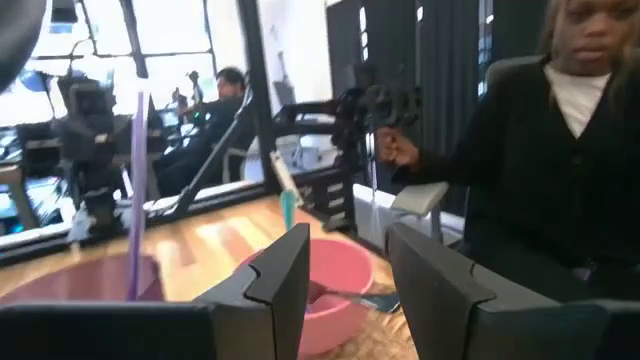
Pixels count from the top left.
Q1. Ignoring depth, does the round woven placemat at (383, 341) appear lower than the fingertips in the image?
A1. Yes.

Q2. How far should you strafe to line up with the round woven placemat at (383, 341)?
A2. Approximately 5.2 centimetres right.

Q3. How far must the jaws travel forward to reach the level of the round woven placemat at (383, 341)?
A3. Estimated 15.9 centimetres.

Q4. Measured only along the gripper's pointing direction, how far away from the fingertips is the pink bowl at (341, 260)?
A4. About 22.9 centimetres.

